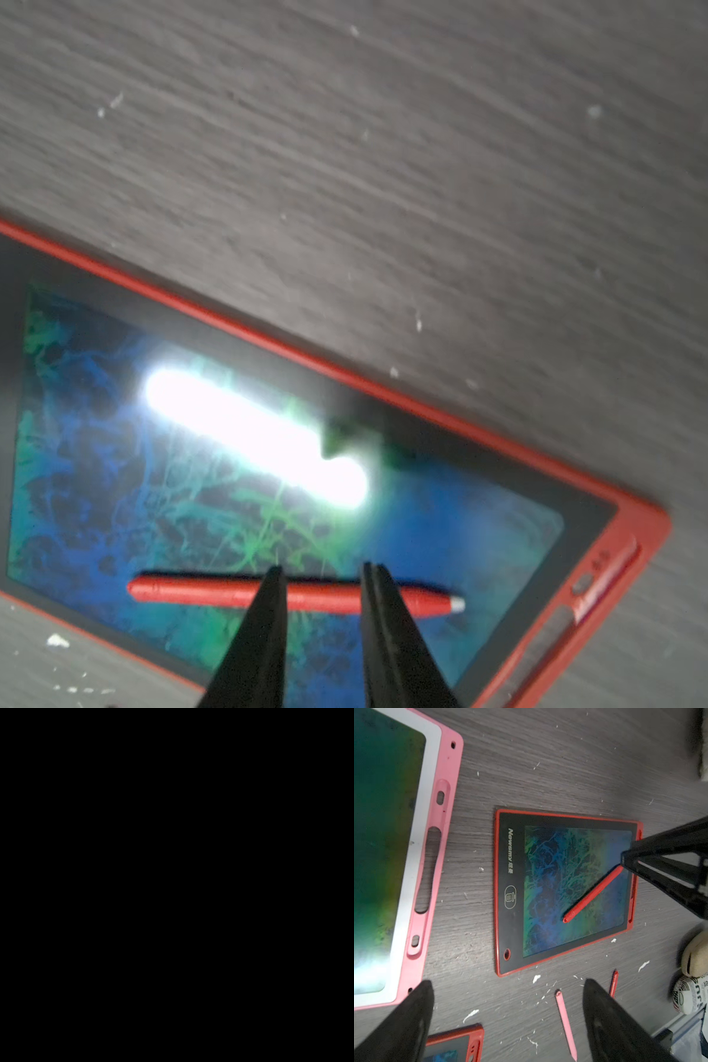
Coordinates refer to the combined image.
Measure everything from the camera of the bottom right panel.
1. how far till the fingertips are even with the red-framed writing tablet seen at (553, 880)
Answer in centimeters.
About 12.0 centimeters
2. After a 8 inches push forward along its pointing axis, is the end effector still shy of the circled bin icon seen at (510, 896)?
No
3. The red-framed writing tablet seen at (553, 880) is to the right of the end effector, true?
Yes
